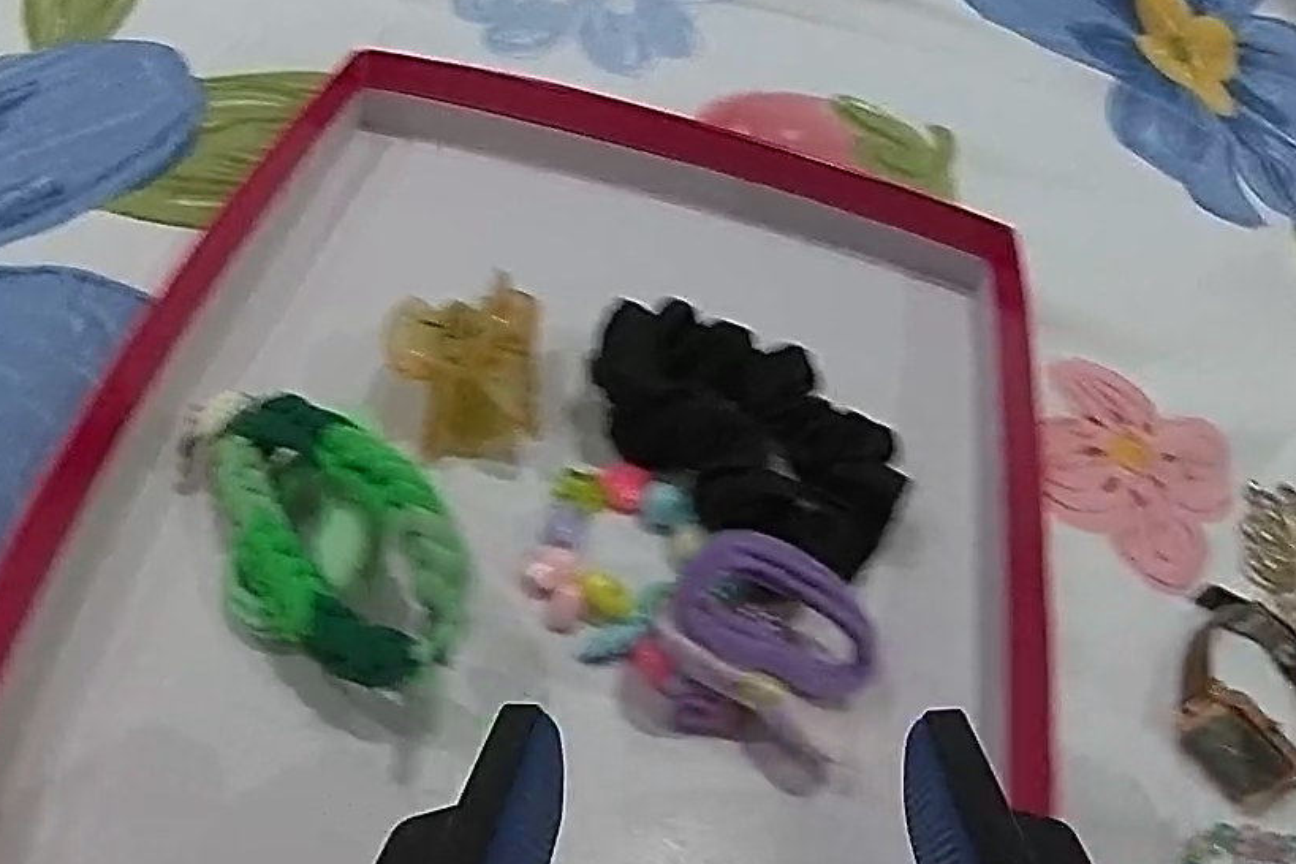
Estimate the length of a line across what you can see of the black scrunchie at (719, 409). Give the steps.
True size ≈ 7.7 cm
Edge pixels: (591, 374), (901, 494)
Size in the image = √((901 - 591)² + (494 - 374)²) = 332 px
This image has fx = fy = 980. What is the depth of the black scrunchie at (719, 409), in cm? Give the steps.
Depth = focal length · true size / size in the image = 980 · 7.7 / 332 = 22.7 cm
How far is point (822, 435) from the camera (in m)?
0.234
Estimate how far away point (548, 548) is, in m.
0.215
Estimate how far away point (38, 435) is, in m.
0.186
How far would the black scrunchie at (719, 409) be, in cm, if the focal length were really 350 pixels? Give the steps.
Depth = focal length · true size / size in the image = 350 · 7.7 / 332 = 8.1 cm
